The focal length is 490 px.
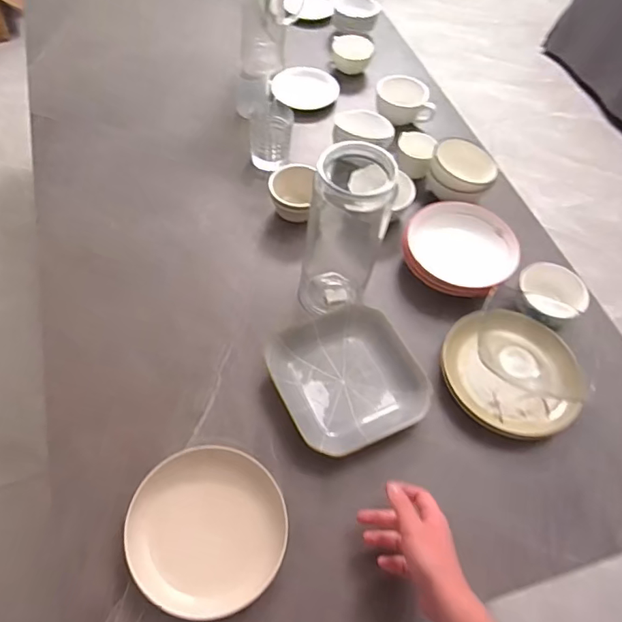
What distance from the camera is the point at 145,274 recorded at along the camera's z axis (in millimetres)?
800

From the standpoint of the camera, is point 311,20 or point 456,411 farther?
point 311,20

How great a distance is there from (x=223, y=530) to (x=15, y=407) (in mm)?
1255

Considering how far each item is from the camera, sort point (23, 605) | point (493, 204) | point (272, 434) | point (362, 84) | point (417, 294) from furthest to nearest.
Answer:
point (23, 605) > point (362, 84) > point (493, 204) > point (417, 294) > point (272, 434)

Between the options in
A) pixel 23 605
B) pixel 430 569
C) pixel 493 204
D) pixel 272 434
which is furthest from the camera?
pixel 23 605

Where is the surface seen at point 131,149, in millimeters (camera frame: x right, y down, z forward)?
(-355, -319, 960)

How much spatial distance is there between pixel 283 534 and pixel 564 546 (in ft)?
1.165

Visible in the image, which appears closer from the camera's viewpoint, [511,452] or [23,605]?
[511,452]

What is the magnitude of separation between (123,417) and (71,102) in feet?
2.371

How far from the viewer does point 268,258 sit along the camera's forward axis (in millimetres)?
836

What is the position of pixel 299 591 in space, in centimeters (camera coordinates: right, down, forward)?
(-1.5, 33.7, 58.2)

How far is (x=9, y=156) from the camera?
2058 mm

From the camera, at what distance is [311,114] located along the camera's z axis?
106.1cm

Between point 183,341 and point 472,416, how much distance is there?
1.436 feet

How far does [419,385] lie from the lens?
0.706 metres

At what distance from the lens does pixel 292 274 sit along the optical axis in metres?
0.813

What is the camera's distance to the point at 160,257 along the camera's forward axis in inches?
32.45

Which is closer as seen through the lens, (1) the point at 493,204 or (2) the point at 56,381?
(2) the point at 56,381

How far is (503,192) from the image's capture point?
933 millimetres

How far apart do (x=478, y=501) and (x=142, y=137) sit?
883 millimetres

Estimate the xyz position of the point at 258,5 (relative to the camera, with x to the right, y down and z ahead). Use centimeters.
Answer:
(-11.1, -63.1, 103.7)

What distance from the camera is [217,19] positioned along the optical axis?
3.994 ft

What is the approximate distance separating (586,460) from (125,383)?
65.4cm
